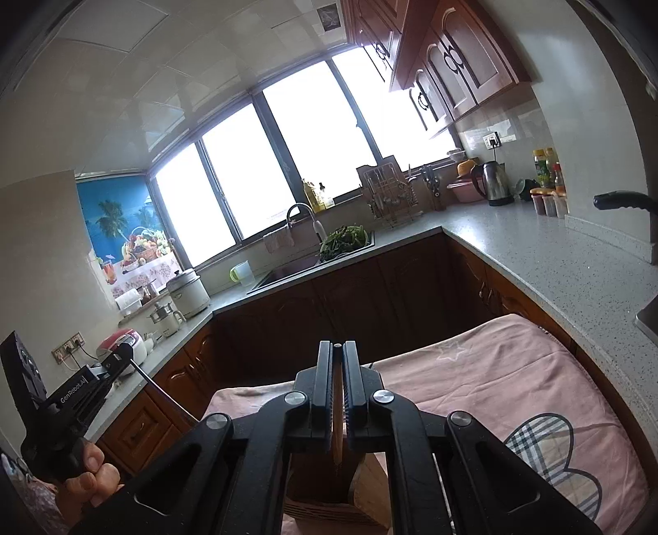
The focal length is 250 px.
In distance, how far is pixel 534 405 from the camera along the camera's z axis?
24.0 centimetres

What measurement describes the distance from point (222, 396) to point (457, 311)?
3.847 ft

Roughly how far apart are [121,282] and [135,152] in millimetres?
1141

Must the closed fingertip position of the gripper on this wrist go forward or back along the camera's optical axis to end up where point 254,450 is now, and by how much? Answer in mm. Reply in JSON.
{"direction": "back", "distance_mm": 75}

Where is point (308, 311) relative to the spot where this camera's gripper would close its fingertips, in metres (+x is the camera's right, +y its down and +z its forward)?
(-0.142, 0.121, 1.243)

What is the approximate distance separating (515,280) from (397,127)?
1.62 meters

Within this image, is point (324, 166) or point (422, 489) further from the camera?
point (324, 166)

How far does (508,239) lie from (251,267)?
1761 mm

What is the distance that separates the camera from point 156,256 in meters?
1.87

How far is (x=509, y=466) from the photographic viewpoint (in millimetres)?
42

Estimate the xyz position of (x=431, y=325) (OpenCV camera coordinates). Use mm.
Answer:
(530, 237, 1301)

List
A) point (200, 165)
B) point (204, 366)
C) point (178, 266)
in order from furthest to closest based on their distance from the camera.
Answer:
point (178, 266) → point (200, 165) → point (204, 366)

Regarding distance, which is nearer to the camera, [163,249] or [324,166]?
[324,166]

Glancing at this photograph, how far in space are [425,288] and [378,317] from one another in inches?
11.51

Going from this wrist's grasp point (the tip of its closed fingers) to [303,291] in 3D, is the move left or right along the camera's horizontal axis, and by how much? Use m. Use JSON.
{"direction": "left", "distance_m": 0.165}

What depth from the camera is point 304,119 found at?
168.3 cm

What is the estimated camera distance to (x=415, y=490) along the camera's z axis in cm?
4.1

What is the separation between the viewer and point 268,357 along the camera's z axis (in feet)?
5.02

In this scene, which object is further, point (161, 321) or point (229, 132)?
point (229, 132)

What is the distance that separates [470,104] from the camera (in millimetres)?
709

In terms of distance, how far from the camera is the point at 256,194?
195.1 cm

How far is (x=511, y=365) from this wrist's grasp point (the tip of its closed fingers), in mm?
374

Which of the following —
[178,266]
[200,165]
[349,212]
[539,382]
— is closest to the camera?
[539,382]

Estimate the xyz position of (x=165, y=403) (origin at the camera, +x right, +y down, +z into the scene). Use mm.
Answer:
(-814, 584, 913)

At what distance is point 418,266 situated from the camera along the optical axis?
1197 millimetres

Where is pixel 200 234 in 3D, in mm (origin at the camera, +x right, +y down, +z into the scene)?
(-1272, -450, 2132)

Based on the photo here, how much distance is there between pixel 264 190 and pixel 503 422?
2.09m
